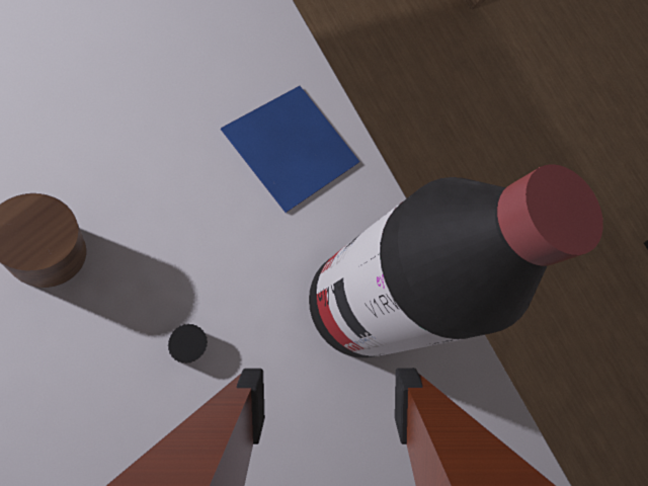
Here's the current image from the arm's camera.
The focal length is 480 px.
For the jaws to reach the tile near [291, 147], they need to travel 2.4 centimeters to the left, 8.1 centimeters up and 16.5 centimeters forward.
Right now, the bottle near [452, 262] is 6.2 centimeters from the gripper tips.
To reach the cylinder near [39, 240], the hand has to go left.
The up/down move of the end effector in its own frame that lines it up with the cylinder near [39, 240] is 4.0 centimeters up.
